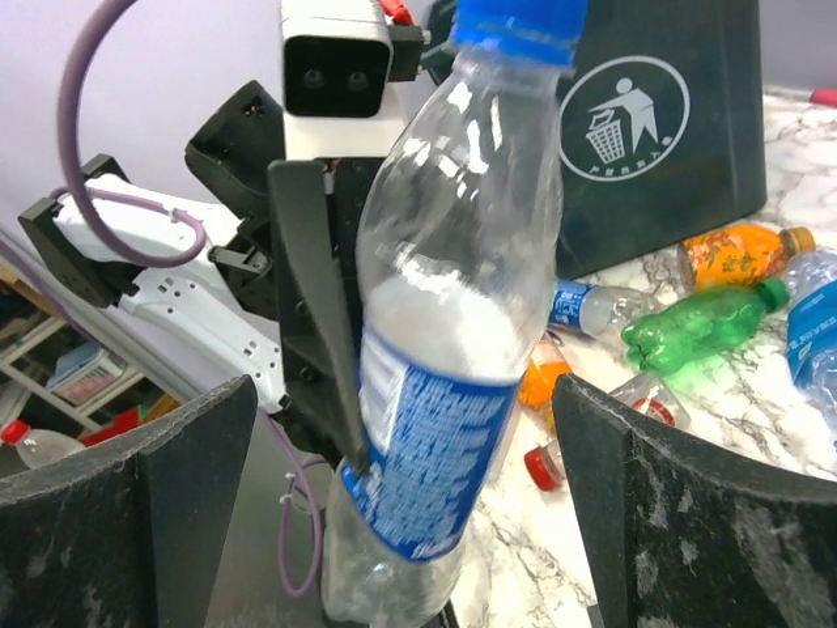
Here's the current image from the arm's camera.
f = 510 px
Q1. If this were one lens of a stereo pair, which would show the smaller disparity between left and right images: the blue-labelled bottle at (458,236) or the orange bottle at (742,254)?
A1. The orange bottle

Q2. If the camera moved only as far as the blue-labelled bottle at (458,236) is away, would it still fall short of the green bottle at (708,323)?
A2. Yes

Q3. Interpolating halfway from the orange bottle at (742,254) toward the blue-labelled bottle at (458,236), is the new point to the right or left of where you started?
A3. Left

Q4. Suppose a gust pushed the green bottle at (708,323) leftward in the camera's view. Would that bring it nearer to the blue-labelled bottle at (458,236) side to side?
A4. Yes

